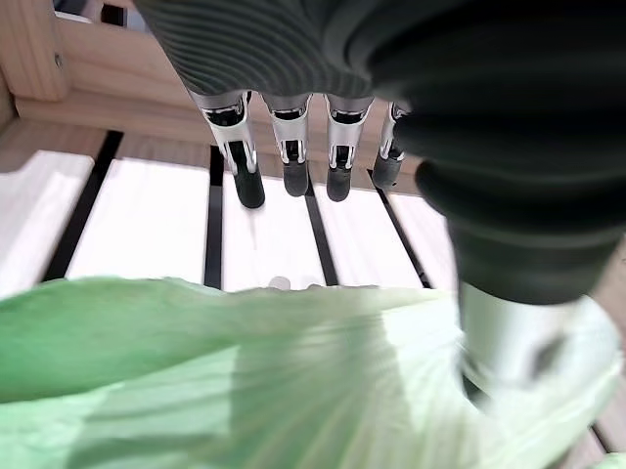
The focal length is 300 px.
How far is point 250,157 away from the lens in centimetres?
14.3

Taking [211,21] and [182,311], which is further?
[182,311]

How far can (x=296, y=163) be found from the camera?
15.2 cm

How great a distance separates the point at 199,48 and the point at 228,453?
5.62 inches

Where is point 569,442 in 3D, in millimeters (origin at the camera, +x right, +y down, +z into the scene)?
(139, 106, 170)

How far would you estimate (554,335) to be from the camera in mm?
68

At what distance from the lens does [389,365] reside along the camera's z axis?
16.8cm

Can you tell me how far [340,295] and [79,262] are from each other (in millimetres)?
148

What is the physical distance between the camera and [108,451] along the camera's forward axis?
4.64 inches

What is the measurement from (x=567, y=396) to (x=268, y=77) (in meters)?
0.231

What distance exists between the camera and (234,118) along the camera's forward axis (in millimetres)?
119

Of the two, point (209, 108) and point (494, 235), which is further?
point (209, 108)

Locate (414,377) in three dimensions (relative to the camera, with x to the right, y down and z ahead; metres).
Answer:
(0.051, 0.067, 0.166)

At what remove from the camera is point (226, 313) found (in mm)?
161

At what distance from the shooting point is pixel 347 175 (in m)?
0.165

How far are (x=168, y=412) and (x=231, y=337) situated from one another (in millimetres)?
40

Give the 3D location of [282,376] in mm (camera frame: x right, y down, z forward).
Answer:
(-19, 61, 152)

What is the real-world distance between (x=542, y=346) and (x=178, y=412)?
136mm

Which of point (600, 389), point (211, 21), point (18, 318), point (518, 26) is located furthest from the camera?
point (600, 389)

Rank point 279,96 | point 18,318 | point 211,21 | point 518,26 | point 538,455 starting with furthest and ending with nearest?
point 538,455
point 18,318
point 279,96
point 211,21
point 518,26

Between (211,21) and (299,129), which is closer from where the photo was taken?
(211,21)

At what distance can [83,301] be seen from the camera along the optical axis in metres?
0.143

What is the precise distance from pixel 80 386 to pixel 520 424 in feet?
0.689
